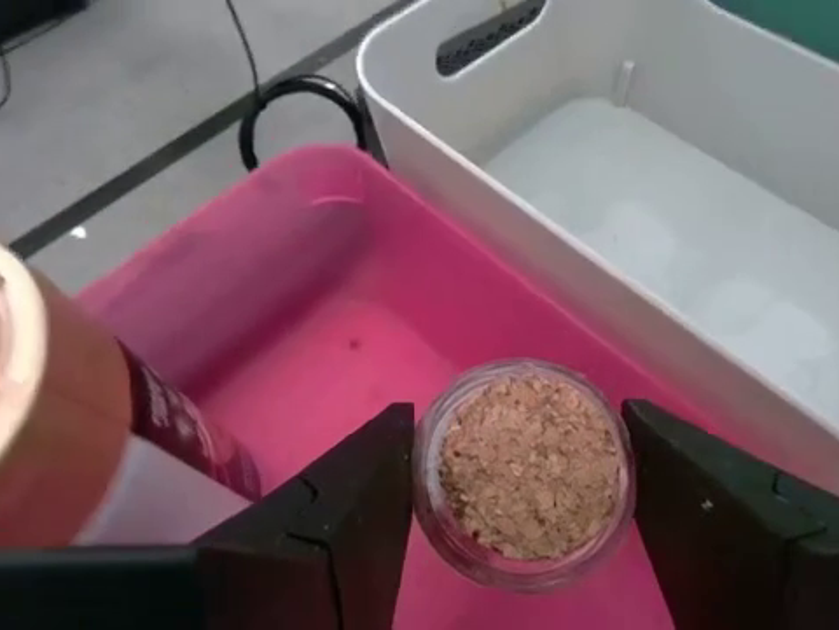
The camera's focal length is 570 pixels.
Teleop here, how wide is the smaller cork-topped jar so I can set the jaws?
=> The smaller cork-topped jar is roughly 1.4 in across.
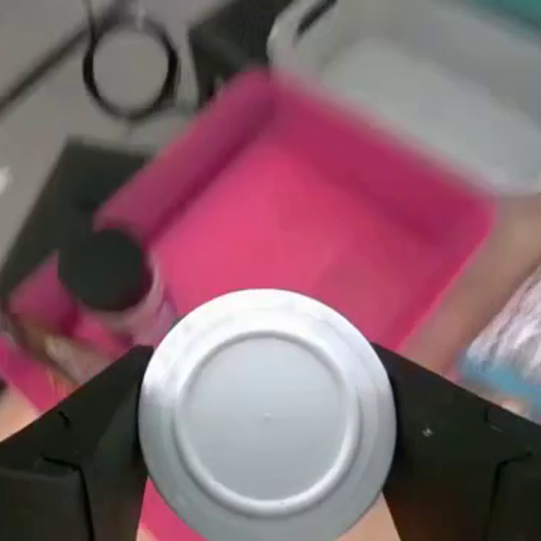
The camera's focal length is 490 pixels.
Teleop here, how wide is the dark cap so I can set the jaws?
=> The dark cap is roughly 1.5 in across.
